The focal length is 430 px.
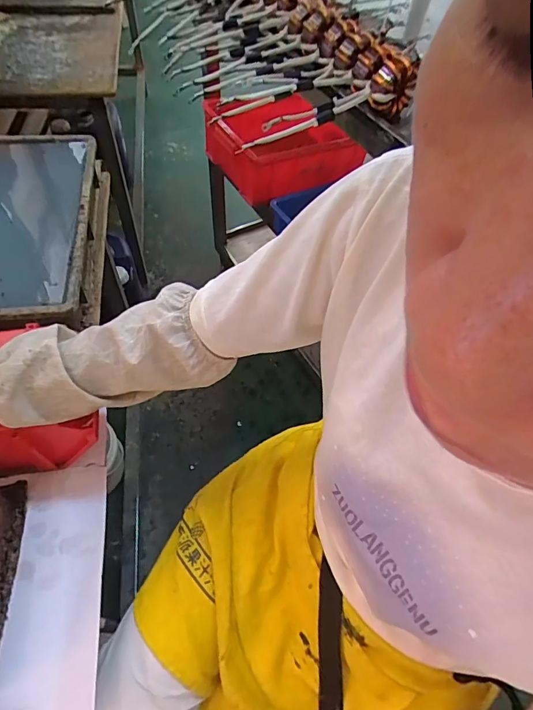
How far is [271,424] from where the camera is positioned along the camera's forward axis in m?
1.493

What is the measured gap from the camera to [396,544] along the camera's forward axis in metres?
0.294

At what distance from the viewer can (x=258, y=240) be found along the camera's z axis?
1.646 meters

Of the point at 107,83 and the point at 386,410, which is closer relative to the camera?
the point at 386,410

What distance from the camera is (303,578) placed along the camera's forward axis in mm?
430

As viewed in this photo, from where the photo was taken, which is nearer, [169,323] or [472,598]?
[472,598]

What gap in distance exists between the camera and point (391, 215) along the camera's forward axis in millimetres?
263

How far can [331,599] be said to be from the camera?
0.414 m

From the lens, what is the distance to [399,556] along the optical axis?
0.956ft

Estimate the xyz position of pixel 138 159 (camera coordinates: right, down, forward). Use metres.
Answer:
(-0.641, -0.980, 2.143)

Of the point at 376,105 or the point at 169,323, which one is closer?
the point at 169,323

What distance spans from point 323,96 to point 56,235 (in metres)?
1.083

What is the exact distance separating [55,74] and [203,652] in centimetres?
133.8

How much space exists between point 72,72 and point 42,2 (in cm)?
45.6

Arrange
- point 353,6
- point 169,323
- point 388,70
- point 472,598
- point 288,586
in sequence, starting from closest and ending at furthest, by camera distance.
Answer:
point 472,598, point 169,323, point 288,586, point 388,70, point 353,6

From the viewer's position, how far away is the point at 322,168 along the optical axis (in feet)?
4.018

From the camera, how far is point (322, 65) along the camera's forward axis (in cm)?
77.9

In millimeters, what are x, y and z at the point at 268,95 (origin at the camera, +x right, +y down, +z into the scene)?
(3, -425, 700)

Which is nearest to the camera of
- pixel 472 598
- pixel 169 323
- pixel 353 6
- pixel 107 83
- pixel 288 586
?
pixel 472 598

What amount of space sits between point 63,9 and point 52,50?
0.278m

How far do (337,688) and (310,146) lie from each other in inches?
44.71

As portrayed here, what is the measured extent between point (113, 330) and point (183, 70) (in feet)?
2.118

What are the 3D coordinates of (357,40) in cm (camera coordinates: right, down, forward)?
(15.9, -54.8, 74.3)
